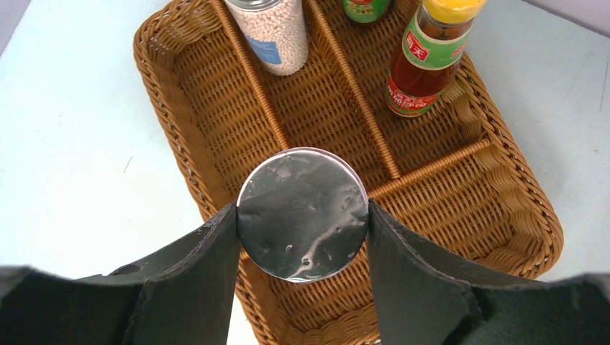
<question>In this picture, how far from the camera is point x=55, y=271 (m)? Roughly is fine.</question>
<answer>Along the camera's viewing axis, point x=55, y=271 is 0.40 m out.</answer>
<question>Give the depth of point x=102, y=94 relative to the camera. In m, please. Roughly is fine.</question>
<answer>The range from the camera to point x=102, y=94 is 0.40 m.</answer>
<question>If you measured from the camera, would point x=436, y=77 or point x=501, y=68 be closer?</question>
<answer>Between point x=436, y=77 and point x=501, y=68, the one that comes first in depth is point x=436, y=77.</answer>
<question>closer one? point x=401, y=21 / point x=127, y=39</question>
<answer>In this photo, of point x=401, y=21 and point x=127, y=39, the one closer to the camera is point x=401, y=21.</answer>
<question>What's the distance from my viewpoint to point x=225, y=19 (m)? Roughly is fine.</question>
<answer>The depth of point x=225, y=19 is 0.31 m.</answer>
<question>How far are point x=401, y=21 and point x=501, y=68 from each other (m)? Roughly is fine.</question>
<answer>distance from point x=401, y=21 to point x=501, y=68 is roughly 0.12 m</answer>
<question>Next, the distance between point x=102, y=94 and point x=436, y=77. In m, please. Roughly is fine.</question>
<answer>The distance from point x=102, y=94 to point x=436, y=77 is 0.40 m.</answer>
<question>Between point x=225, y=19 and point x=127, y=39, how far is it (m)? Roughly is fine.</question>
<answer>Taking depth into account, point x=127, y=39 and point x=225, y=19 are 0.17 m apart.</answer>
